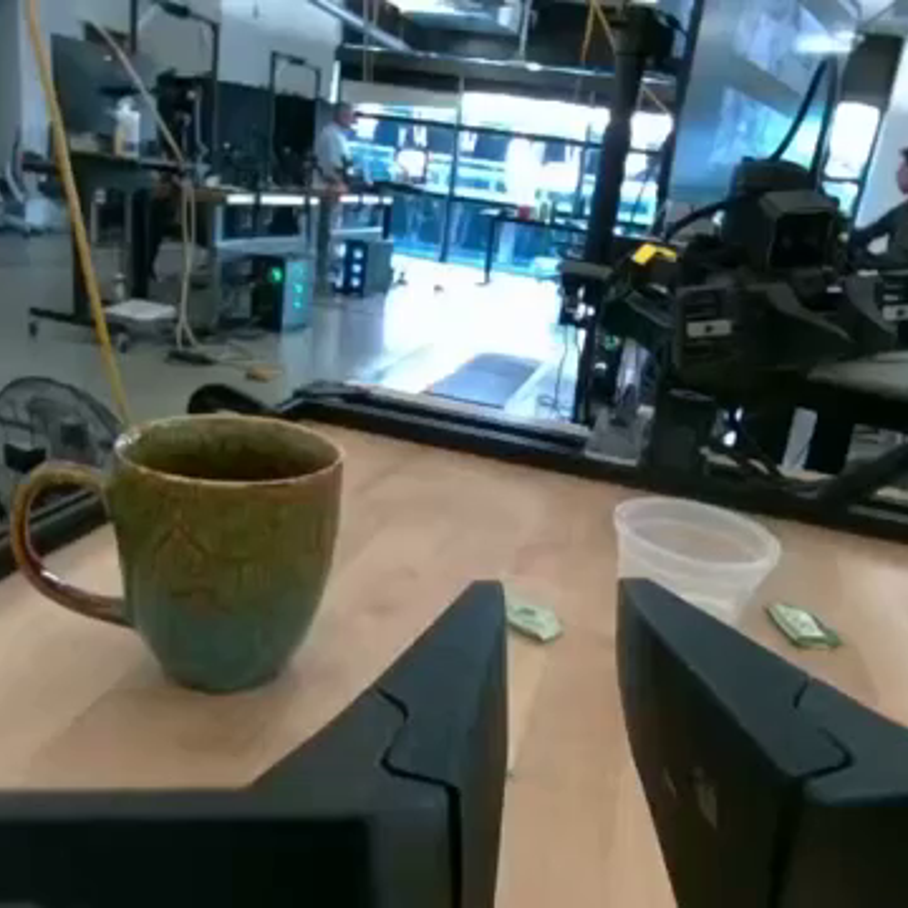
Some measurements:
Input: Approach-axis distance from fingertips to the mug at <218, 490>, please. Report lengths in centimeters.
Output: 22.0 cm
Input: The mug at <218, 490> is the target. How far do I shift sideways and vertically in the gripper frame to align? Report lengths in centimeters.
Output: 12.1 cm to the left; 7.2 cm down
